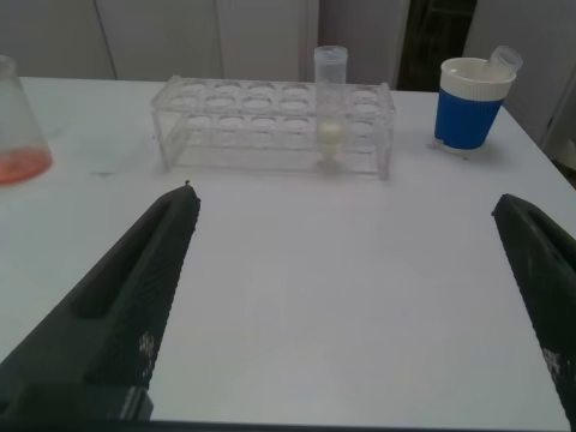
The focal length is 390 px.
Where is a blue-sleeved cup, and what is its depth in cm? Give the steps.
Location: (475, 83)
Endpoints: (470, 152), (480, 58)
Span in pixels = √((480 − 470)² + (152 − 58)²) = 95 px
Actual span ≈ 10.4 cm
Distance from the camera = focal length × actual span ÷ span in pixels = 390 × 10.4 ÷ 95 = 42.7 cm
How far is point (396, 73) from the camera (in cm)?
121.3
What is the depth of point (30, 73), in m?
1.246
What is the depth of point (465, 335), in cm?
26.9
